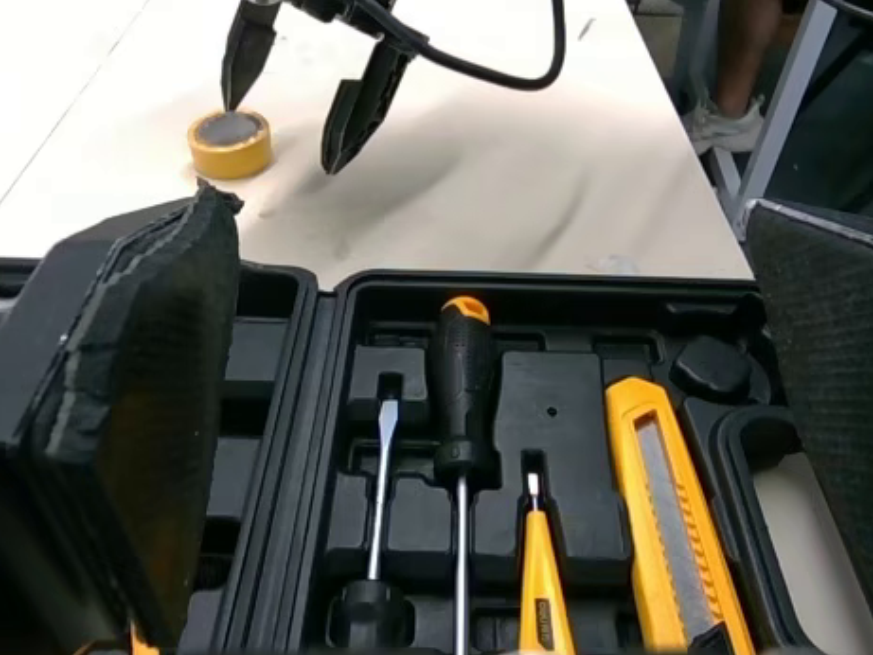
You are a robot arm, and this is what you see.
Question: Does the yellow tester pen located at (686, 597) or the screwdriver located at (464, 345) sit farther from the camera? Format: JSON
Answer: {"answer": "screwdriver"}

Question: For a 0.01 m opening, is the yellow tester pen located at (686, 597) narrow enough? Format: JSON
Answer: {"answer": false}

Question: Between the yellow tester pen located at (686, 597) and the screwdriver located at (464, 345), what's the distance, in metres? Format: JSON
Answer: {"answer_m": 0.110}

